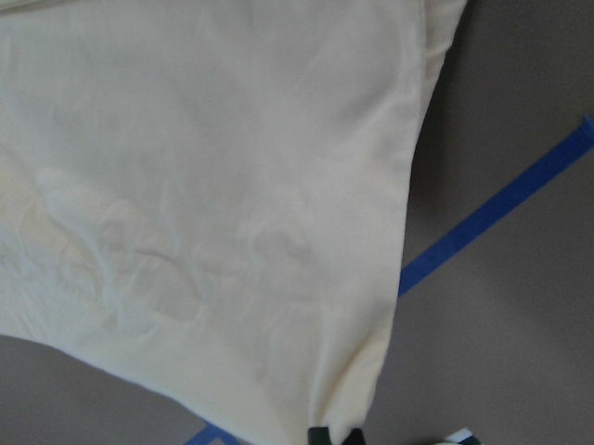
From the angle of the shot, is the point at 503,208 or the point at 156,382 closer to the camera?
the point at 503,208

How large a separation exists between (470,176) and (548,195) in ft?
0.11

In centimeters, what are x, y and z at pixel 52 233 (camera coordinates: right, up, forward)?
(-15.7, -0.8, 27.4)

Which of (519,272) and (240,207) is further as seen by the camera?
(240,207)

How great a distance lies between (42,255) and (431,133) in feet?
0.81

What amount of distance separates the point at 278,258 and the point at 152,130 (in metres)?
0.10

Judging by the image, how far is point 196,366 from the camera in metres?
0.26

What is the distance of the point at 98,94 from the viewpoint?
0.24 metres

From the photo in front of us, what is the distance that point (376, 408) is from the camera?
0.24 metres

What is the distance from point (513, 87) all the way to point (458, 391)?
0.15 m

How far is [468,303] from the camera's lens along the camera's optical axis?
208mm

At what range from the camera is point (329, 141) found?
208mm

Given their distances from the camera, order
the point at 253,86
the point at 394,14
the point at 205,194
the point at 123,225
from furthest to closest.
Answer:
1. the point at 123,225
2. the point at 205,194
3. the point at 253,86
4. the point at 394,14

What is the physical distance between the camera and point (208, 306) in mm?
250

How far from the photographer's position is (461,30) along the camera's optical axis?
0.18 metres

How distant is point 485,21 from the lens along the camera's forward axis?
177 millimetres

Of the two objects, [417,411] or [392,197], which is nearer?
[392,197]

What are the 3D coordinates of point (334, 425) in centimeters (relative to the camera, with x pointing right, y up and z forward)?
(1.3, -7.5, 15.7)

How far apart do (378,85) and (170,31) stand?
111 mm

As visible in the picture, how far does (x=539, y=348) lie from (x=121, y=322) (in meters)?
0.24

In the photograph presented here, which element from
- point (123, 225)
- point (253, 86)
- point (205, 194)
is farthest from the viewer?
point (123, 225)

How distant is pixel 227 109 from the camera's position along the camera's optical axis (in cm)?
22.2

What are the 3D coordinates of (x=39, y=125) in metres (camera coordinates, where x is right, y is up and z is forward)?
(-0.159, 0.059, 0.264)
